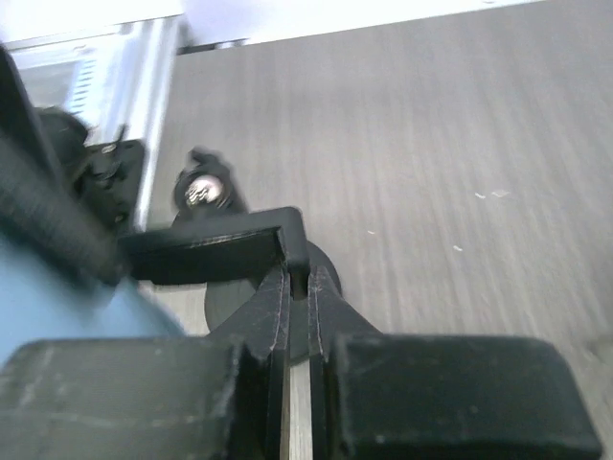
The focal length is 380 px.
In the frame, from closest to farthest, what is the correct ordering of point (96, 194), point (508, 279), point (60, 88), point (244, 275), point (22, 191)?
point (22, 191), point (244, 275), point (508, 279), point (96, 194), point (60, 88)

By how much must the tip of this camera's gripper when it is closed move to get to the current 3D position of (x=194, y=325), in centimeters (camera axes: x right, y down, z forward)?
(-9.2, 6.2, 16.4)

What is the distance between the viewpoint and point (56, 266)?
85mm

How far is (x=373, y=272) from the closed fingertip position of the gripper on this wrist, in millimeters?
175

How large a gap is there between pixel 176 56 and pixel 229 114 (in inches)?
6.09

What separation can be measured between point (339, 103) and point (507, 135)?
16.7 centimetres

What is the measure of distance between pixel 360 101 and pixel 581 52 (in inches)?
9.13

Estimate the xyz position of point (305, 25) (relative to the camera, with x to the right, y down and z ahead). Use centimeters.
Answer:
(-0.4, -28.6, 52.3)

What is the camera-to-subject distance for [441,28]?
0.42 m

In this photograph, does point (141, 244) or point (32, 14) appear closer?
point (141, 244)

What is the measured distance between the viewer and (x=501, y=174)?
0.34 metres

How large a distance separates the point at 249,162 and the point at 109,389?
0.36m

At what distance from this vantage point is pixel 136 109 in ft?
1.43

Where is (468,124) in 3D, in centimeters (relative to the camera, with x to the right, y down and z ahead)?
(15.7, -10.3, 36.4)

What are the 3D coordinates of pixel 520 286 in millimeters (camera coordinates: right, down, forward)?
(167, 44, 292)

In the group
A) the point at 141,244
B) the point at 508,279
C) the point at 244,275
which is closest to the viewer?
the point at 141,244

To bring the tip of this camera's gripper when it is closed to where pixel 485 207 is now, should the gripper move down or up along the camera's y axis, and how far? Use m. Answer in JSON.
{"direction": "up", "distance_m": 0.037}

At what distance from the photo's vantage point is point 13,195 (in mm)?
74

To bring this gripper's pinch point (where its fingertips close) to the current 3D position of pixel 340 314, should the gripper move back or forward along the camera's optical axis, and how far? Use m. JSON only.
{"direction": "back", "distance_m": 0.057}

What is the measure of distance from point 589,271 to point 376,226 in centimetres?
16.8

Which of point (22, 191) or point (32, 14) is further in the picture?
point (32, 14)

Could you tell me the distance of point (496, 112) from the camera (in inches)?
14.39

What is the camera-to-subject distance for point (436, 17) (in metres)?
0.43

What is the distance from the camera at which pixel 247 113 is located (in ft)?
1.34

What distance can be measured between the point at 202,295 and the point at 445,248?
211 millimetres

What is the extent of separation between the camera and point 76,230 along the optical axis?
3.39 inches
